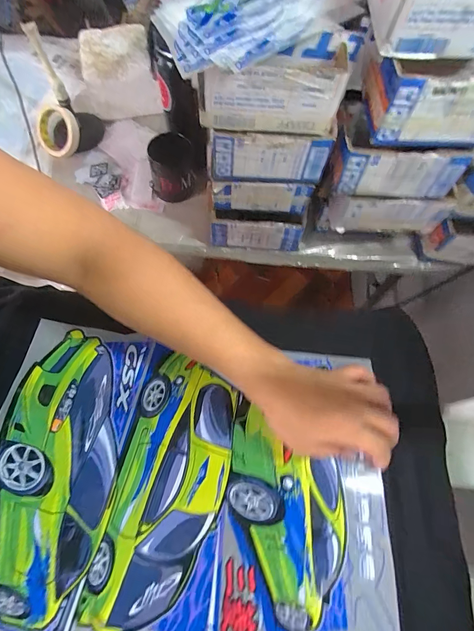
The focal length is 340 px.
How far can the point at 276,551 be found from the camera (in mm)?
339

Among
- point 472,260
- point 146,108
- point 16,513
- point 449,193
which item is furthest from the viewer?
point 146,108

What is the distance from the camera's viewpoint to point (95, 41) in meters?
0.669

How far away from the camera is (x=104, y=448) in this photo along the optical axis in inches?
14.37

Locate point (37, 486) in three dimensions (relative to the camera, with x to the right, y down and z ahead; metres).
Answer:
(-0.209, 0.177, 0.348)

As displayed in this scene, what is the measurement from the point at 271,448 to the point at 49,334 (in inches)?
11.70

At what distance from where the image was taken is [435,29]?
32.9 cm

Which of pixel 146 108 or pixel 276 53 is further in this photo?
pixel 146 108

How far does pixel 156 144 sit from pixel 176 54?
26.8cm

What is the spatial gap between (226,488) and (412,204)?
17.54 inches

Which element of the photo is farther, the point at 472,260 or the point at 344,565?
the point at 472,260

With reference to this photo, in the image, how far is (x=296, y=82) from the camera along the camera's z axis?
0.346m

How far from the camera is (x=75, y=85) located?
820mm

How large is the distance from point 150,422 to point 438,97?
460 millimetres

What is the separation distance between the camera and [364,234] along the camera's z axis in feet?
2.143

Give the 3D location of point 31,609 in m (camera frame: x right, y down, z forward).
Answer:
(-0.189, 0.267, 0.308)

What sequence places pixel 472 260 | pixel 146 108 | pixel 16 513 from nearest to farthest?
1. pixel 16 513
2. pixel 472 260
3. pixel 146 108

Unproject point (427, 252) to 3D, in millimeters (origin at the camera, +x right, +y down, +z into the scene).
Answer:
(328, -111, 614)

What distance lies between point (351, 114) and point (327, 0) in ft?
0.435

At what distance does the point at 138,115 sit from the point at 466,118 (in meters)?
0.632

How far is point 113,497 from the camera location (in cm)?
34.8

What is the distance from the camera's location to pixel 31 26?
529 millimetres

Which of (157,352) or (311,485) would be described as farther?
(157,352)
